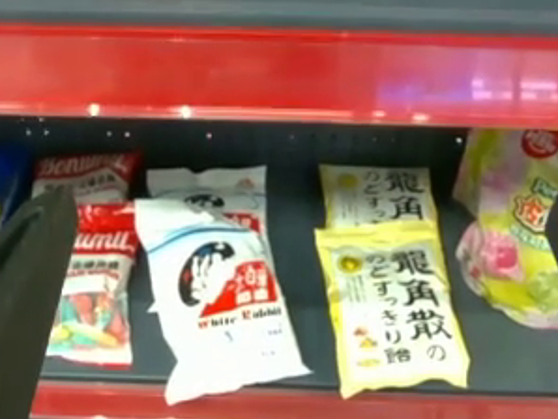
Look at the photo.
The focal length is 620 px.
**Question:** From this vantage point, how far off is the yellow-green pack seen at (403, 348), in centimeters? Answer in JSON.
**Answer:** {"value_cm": 50.1}

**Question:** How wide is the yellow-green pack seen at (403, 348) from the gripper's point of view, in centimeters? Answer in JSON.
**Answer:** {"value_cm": 10.2}

